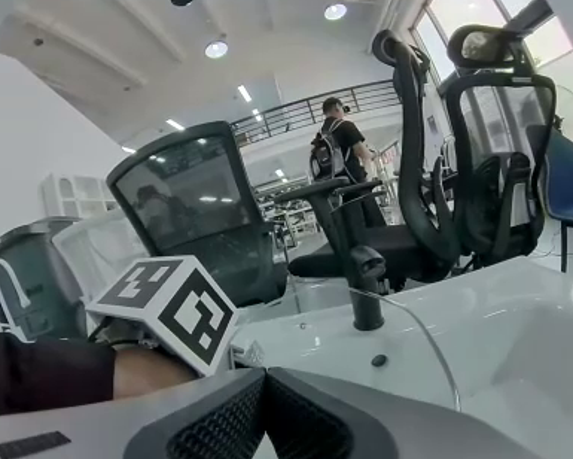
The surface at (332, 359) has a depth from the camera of twenty-seven centimetres.
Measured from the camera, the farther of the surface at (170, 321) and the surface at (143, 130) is the surface at (143, 130).
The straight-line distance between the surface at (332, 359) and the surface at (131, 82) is six hundred fifty-seven centimetres.
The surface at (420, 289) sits thirty-five centimetres from the camera.
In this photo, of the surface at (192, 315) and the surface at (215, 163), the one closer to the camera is the surface at (192, 315).
